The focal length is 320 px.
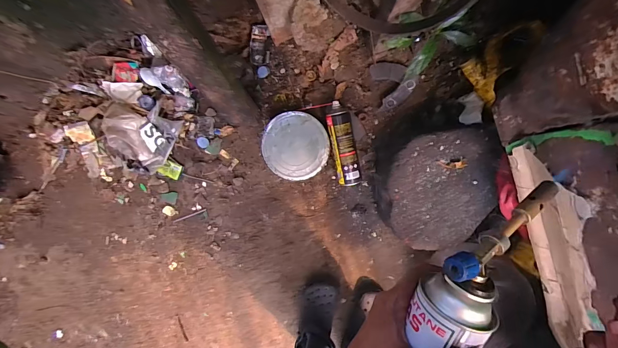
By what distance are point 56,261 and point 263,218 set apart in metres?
0.652

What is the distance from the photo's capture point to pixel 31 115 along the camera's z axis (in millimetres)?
890

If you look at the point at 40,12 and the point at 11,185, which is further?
the point at 11,185

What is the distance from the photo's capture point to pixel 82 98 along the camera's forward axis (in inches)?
34.41

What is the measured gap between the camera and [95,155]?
93.6 cm

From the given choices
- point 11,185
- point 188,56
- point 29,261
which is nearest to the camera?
point 188,56

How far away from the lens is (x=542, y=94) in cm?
44.5

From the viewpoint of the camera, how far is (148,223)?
951mm

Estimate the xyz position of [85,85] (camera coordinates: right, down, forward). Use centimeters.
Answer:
(-60.5, -24.0, 87.1)

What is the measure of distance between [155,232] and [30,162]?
45.9 cm

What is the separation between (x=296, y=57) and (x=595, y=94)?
66.6 cm

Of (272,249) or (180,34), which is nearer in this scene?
(180,34)

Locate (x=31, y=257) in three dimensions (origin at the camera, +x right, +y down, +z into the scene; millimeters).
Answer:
(-883, 265, 1022)

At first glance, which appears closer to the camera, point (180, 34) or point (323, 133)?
point (180, 34)

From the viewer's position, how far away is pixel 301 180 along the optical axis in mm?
913

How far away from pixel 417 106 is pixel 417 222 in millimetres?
306

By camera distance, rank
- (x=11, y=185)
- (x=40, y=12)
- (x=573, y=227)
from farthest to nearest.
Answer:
1. (x=11, y=185)
2. (x=40, y=12)
3. (x=573, y=227)

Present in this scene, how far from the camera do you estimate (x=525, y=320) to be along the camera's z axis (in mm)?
820

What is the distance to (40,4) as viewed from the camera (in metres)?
0.716

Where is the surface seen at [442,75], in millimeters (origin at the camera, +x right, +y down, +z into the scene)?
(350, -258, 840)

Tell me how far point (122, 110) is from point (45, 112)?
232mm

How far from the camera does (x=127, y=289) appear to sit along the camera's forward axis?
99.4 centimetres

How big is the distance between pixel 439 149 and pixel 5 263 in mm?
1268
